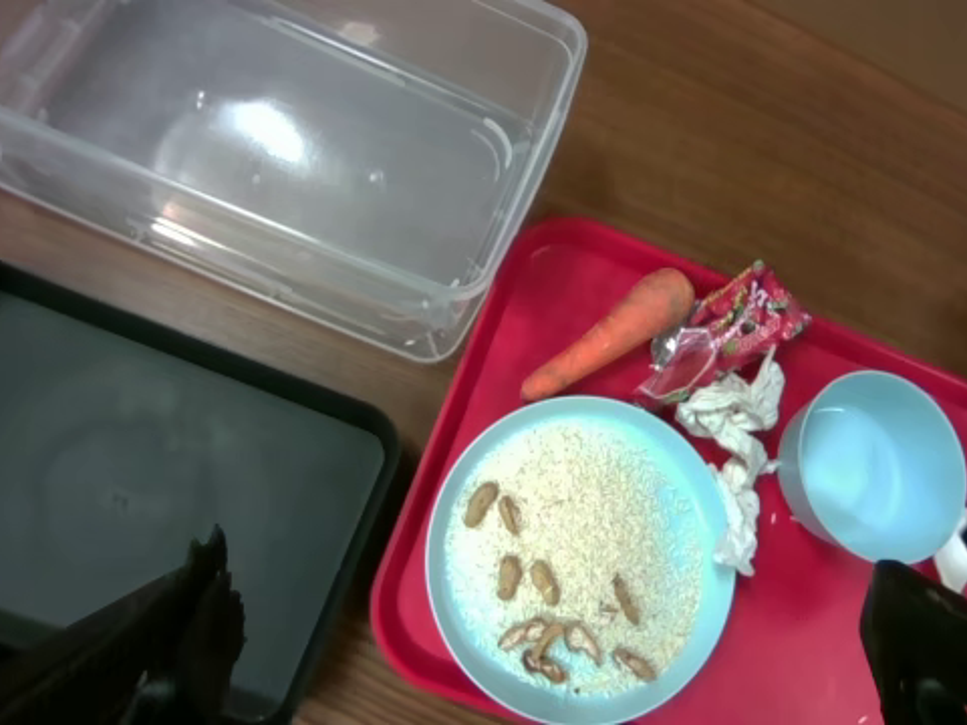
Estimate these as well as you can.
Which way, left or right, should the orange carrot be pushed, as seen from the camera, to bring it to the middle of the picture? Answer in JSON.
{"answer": "left"}
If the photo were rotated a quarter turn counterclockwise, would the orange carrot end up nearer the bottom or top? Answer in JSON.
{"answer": "top"}
